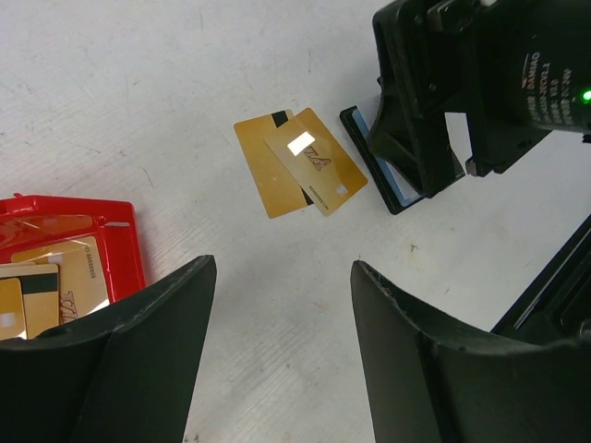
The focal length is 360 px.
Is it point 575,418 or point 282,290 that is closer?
point 575,418

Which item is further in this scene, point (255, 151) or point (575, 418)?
point (255, 151)

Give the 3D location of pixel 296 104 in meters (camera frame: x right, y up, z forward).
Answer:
(0.003, 0.106, 0.317)

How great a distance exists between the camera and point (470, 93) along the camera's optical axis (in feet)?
0.529

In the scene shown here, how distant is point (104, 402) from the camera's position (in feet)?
0.221

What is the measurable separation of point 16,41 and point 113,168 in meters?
0.119

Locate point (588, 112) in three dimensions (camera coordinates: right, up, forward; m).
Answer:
(0.110, 0.042, 0.134)

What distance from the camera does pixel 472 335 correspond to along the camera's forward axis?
2.94 inches

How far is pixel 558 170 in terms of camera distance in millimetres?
379

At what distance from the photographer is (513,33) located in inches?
5.84

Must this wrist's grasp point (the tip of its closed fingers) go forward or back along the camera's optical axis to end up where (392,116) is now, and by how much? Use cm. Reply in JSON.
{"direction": "forward", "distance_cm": 6.2}

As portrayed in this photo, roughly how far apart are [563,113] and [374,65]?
23.0 centimetres

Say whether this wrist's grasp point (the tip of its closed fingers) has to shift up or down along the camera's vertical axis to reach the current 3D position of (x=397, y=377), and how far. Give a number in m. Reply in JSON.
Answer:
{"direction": "down", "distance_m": 0.017}

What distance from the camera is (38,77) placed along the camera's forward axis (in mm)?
268

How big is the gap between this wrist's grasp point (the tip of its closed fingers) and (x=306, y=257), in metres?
0.149

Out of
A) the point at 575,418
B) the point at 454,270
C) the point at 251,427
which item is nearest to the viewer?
the point at 575,418

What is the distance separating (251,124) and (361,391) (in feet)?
0.779

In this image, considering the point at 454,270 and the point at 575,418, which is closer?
the point at 575,418

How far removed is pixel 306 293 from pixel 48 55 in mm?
269

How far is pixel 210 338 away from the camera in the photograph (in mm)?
270

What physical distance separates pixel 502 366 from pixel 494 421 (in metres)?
0.011

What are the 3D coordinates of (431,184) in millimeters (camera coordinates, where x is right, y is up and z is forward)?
(74, 22, 195)

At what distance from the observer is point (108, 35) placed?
0.938 feet

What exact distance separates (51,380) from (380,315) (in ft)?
0.246

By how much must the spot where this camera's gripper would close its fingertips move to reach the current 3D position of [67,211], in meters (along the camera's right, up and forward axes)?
(-0.122, 0.025, 0.053)

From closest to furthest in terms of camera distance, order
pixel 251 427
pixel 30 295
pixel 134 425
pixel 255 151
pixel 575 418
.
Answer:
pixel 575 418 < pixel 134 425 < pixel 30 295 < pixel 251 427 < pixel 255 151

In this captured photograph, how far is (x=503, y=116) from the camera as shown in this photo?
0.550ft
